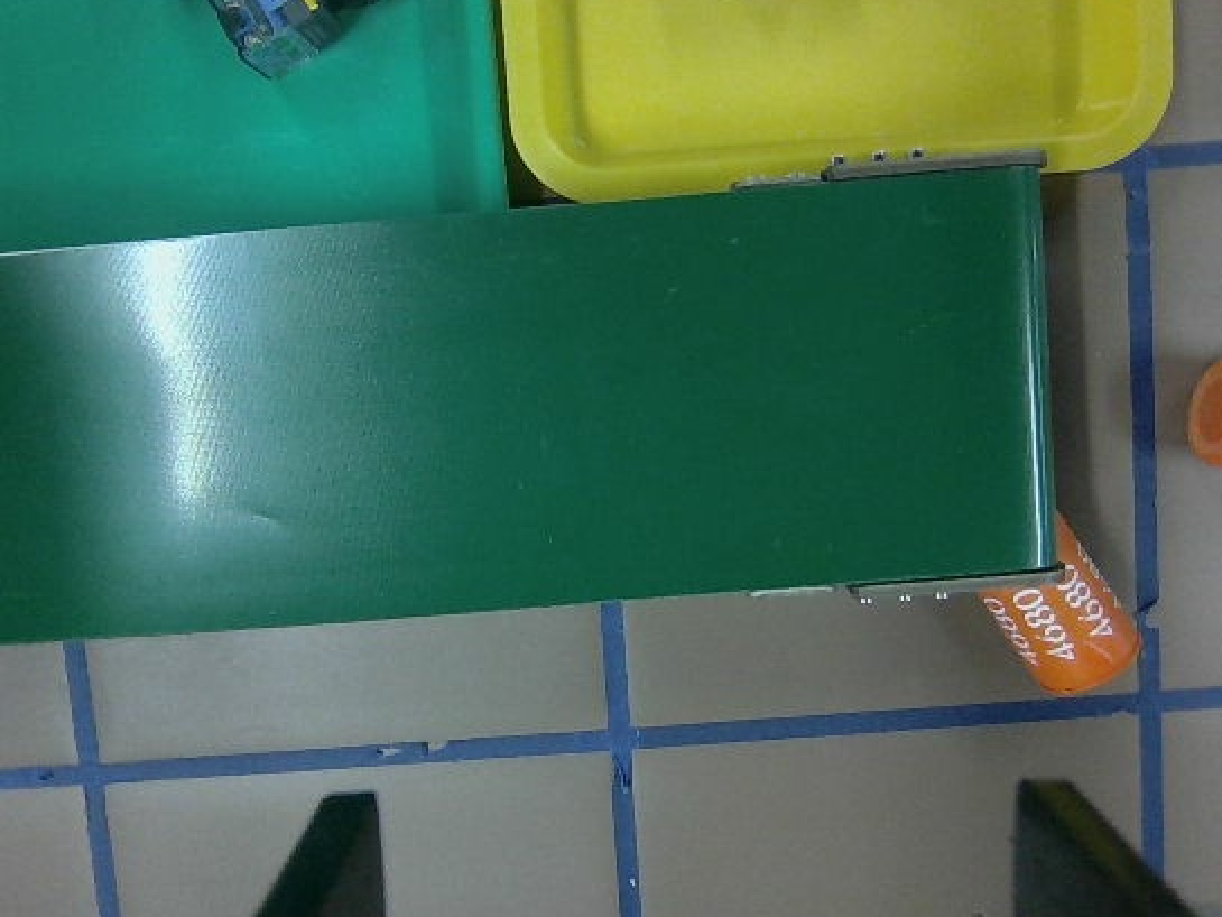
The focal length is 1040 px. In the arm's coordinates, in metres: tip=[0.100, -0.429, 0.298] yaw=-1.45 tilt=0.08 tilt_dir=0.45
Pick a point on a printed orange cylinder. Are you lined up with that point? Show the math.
Printed orange cylinder: pixel (1070, 631)
Spot straight below the gripper: (665, 569)
Gap right in the picture ≈ 0.161 m
Gap up in the picture ≈ -0.033 m
Picture right, in the arm's axes = (cos(yaw), sin(yaw)) = (cos(-1.45), sin(-1.45)) = (0.121, -0.993)
Picture up, in the arm's axes = (-sin(yaw), cos(yaw)) = (0.993, 0.121)
Move = gap right × picture right + gap up × picture up = 0.161 × (0.121, -0.993) + (-0.033) × (0.993, 0.121) = (-0.013, -0.164) m
Target = tip + move = (0.100, -0.429) + (-0.013, -0.164) = (0.087, -0.593) m
Length of the move = √((-0.013)² + (-0.164)²) = 0.165 m
Lined up (within 0.02 m)? 0.165 ≥ 0.02, so no
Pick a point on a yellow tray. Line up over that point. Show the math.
Yellow tray: pixel (1001, 25)
Spot straight below the gripper: (665, 569)
Gap right in the picture ≈ 0.146 m
Gap up in the picture ≈ 0.217 m
Picture right, in the arm's axes = (cos(yaw), sin(yaw)) = (cos(-1.45), sin(-1.45)) = (0.121, -0.993)
Picture up, in the arm's axes = (-sin(yaw), cos(yaw)) = (0.993, 0.121)
Move = gap right × picture right + gap up × picture up = 0.146 × (0.121, -0.993) + 0.217 × (0.993, 0.121) = (0.233, -0.119) m
Target = tip + move = (0.100, -0.429) + (0.233, -0.119) = (0.333, -0.548) m
Length of the move = √(0.233² + (-0.119)²) = 0.262 m
Lined up already (within 0.02 m)? 0.262 ≥ 0.02, so no
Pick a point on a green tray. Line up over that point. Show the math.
Green tray: pixel (79, 108)
Spot straight below the gripper: (665, 569)
Gap right in the picture ≈ -0.247 m
Gap up in the picture ≈ 0.195 m
Picture right, in the arm's axes = (cos(yaw), sin(yaw)) = (cos(-1.45), sin(-1.45)) = (0.121, -0.993)
Picture up, in the arm's axes = (-sin(yaw), cos(yaw)) = (0.993, 0.121)
Move = gap right × picture right + gap up × picture up = -0.247 × (0.121, -0.993) + 0.195 × (0.993, 0.121) = (0.164, 0.269) m
Target = tip + move = (0.100, -0.429) + (0.164, 0.269) = (0.264, -0.160) m
Length of the move = √(0.164² + 0.269²) = 0.315 m
Lined up already (within 0.02 m)? 0.315 ≥ 0.02, so no
